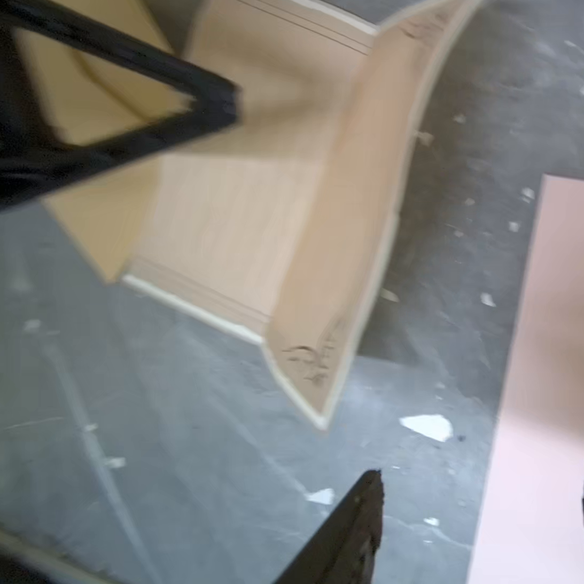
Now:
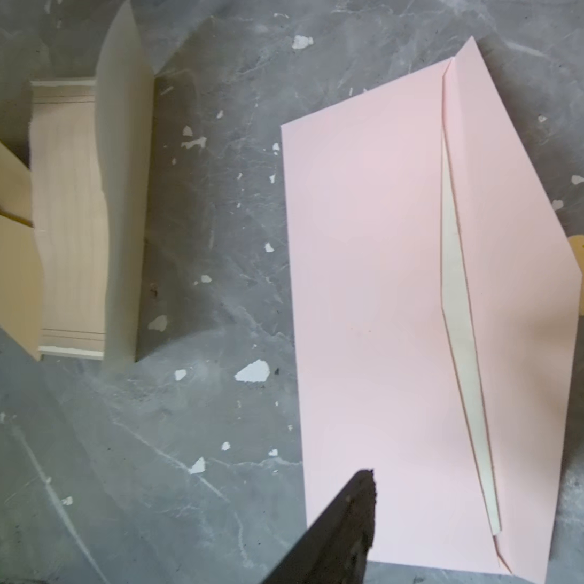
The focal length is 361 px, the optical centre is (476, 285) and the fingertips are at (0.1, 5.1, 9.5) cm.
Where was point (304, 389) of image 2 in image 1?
[497, 472]
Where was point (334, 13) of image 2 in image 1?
out of view
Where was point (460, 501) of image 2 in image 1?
out of view
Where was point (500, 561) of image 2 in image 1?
out of view
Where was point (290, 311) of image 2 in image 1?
[500, 382]
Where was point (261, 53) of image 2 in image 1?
[537, 76]
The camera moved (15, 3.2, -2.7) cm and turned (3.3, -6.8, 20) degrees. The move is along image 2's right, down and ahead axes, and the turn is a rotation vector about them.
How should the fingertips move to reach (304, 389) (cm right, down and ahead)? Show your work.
In image 1: (497, 472)
Lens distortion: small
With the camera's turn undone = (497, 472) rotated by (-3.3, 6.8, -20) degrees = (612, 477)
Shift in x = 612 − 304 = 308 px
Pixels from centre = 612 − 476 = 136 px
Depth = (focal length × move right − pixels from centre × move ahead) / shift = (361 × 15 − 136 × (-2.7)) / 308 = (5415 − (-367.2)) / 308 = 5782.2 / 308 = 18.8 cm
Right of the camera ≈ -9.0 cm
Down from the camera ≈ 5.1 cm
From the fingertips = (right, down, depth) − fingertips = (-9.0, 5.1, 18.8) − (0.1, 5.1, 9.5) = (-9.1, 0.0, 9.3) cm
If I closed now, would that point be between the fingertips? no
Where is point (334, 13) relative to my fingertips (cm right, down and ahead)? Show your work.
In image 1: out of view, so can't triangulate
Depth ≈ 20.2 cm
Right of the camera ≈ -8.0 cm
Down from the camera ≈ -14.3 cm
From the fingertips = (right, down, depth) − fingertips = (-8.0, -14.3, 20.2) − (0.1, 5.1, 9.5) = (-8.1, -19.4, 10.7) cm
If I closed now, would that point be between the fingertips? no
